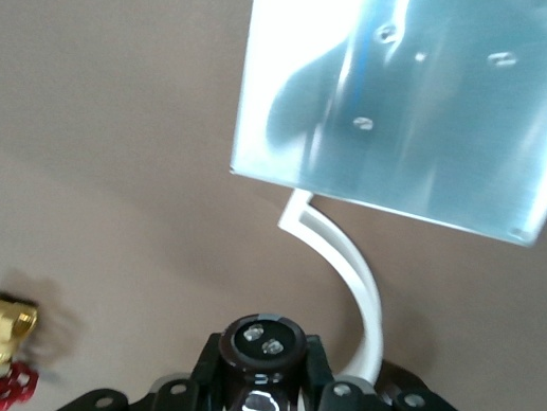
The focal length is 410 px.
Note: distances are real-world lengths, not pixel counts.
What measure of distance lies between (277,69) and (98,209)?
149mm

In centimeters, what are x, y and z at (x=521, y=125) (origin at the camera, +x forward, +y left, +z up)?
(14.9, -9.3, 3.0)

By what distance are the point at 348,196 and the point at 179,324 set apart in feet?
0.518

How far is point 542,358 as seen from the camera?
0.223 m

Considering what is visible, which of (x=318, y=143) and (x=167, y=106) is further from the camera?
(x=167, y=106)

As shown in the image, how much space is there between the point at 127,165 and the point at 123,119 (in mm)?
26

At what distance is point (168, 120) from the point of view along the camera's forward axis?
220mm

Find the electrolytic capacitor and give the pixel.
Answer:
(263, 357)

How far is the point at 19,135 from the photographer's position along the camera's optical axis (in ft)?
0.797

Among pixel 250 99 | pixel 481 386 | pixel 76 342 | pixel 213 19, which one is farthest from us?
pixel 76 342

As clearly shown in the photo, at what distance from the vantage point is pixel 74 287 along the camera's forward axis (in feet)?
0.910

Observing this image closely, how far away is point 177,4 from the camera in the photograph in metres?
0.198

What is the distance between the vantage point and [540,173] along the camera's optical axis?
0.153 metres

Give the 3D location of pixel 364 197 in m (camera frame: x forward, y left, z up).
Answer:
(0.172, -0.038, 0.003)

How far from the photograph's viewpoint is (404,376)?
0.790 ft

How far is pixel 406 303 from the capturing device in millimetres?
229

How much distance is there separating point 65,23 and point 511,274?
0.265 meters

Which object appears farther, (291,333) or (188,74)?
(188,74)
